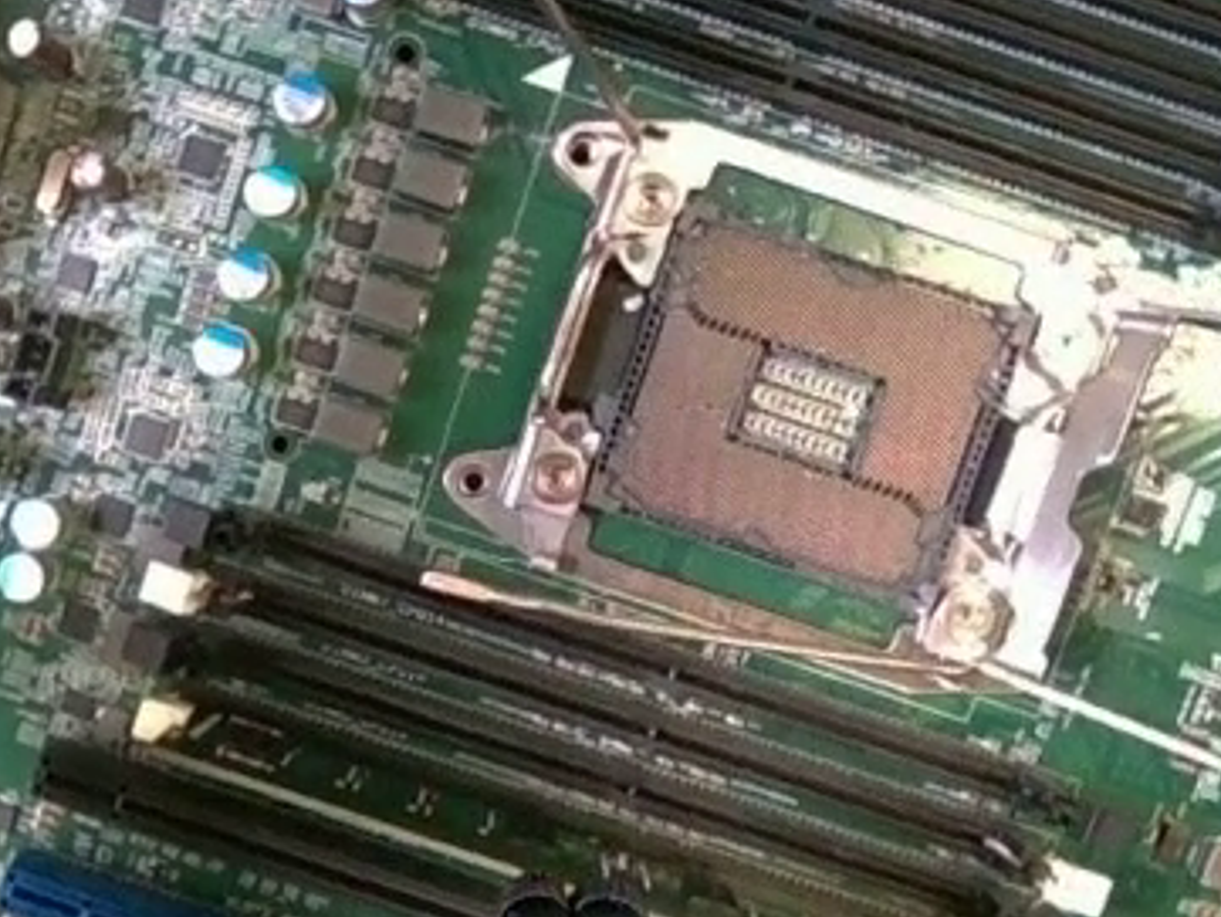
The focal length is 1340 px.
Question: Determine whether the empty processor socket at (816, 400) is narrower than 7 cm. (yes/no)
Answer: Yes.

